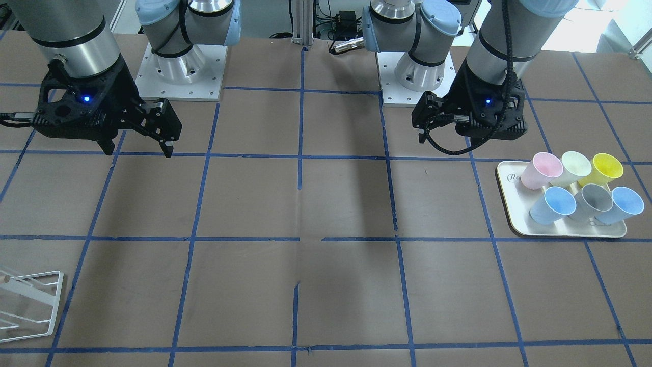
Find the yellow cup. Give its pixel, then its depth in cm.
(605, 167), 93.4 cm
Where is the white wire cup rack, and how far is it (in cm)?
(28, 303), 74.4 cm
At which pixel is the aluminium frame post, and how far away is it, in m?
(303, 10), 1.090 m
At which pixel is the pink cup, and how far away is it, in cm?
(544, 166), 93.4 cm
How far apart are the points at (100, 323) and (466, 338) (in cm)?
77.3
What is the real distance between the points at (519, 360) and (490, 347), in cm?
6.4
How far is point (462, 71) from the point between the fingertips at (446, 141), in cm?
15.6
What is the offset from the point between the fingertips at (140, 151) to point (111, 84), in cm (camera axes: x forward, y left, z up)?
-13.9, -3.9, 6.5
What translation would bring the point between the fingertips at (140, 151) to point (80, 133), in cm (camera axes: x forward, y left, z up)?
-16.7, -2.1, 0.3
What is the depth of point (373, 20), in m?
0.919
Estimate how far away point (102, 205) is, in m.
0.868
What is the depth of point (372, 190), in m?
0.934
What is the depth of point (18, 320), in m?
0.728
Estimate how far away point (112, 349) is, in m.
0.716
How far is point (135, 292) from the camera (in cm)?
77.2
